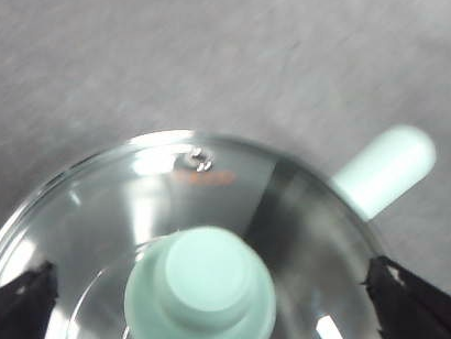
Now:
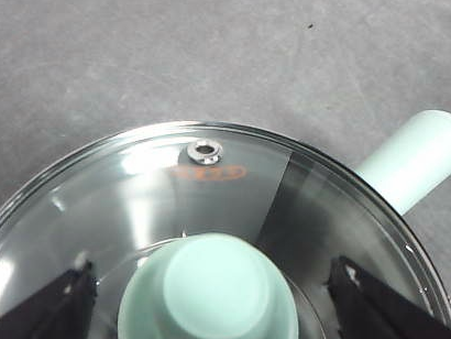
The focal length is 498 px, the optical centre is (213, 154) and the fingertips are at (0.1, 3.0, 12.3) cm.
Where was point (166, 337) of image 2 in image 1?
[167, 310]
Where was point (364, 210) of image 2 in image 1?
[341, 215]
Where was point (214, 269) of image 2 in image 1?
[207, 254]
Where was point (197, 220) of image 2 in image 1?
[190, 219]
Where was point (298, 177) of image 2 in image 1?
[282, 183]
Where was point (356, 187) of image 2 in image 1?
[334, 195]
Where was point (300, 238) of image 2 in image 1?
[281, 234]
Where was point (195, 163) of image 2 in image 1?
[190, 169]
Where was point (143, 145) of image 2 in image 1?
[144, 153]
